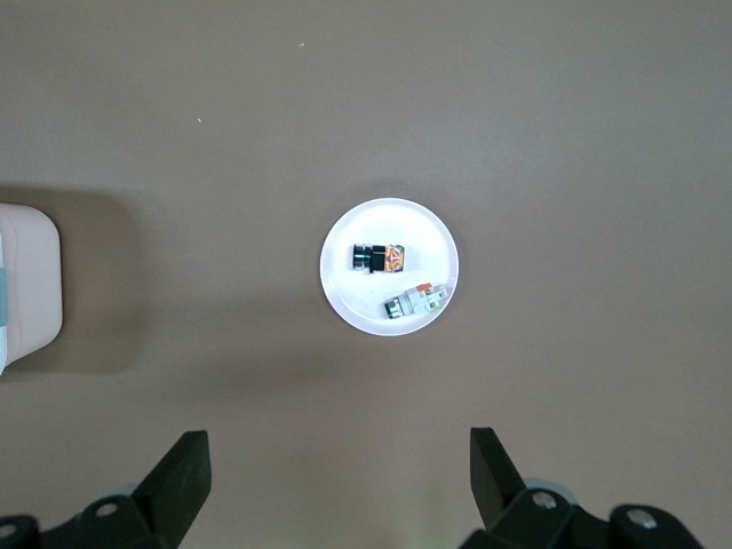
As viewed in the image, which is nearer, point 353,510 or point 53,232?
point 53,232

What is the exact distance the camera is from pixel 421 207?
58.8 centimetres

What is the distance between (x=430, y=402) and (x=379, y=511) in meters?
0.186

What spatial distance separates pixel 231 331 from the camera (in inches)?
24.44

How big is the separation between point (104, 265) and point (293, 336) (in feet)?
0.920

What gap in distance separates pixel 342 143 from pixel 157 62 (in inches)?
10.50

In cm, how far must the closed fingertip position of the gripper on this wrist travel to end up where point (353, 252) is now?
44.4

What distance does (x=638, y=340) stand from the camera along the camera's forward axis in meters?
0.616

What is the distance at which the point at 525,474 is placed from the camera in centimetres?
64.2

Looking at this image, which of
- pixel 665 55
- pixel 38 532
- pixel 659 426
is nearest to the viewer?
pixel 38 532

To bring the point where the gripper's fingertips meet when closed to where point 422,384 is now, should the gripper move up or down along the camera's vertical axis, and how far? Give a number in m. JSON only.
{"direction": "down", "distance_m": 0.094}

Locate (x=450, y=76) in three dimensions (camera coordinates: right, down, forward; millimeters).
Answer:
(107, -263, 578)

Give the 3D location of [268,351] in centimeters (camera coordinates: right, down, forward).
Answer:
(-14.1, 10.6, 62.3)

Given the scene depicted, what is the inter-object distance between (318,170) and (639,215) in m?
0.440

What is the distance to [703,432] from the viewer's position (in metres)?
0.632

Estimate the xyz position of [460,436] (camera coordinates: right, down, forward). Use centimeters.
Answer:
(13.2, 23.1, 63.6)

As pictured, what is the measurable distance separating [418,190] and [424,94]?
12.5cm

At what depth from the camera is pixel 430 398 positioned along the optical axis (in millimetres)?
629

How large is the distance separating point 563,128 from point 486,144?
0.104 metres

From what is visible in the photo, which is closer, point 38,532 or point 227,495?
point 38,532

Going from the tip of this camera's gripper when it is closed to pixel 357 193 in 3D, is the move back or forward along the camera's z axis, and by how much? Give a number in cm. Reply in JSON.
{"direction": "forward", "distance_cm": 43.4}

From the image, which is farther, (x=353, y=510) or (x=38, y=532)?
(x=353, y=510)

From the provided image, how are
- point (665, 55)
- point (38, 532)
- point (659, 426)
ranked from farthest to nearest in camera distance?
point (659, 426) > point (665, 55) > point (38, 532)

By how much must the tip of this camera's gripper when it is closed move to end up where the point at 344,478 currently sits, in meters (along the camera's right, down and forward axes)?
(-0.024, 0.237, 0.481)

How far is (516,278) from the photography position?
1.996 feet

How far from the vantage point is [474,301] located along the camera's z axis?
2.010 ft

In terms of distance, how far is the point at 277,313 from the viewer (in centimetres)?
61.7
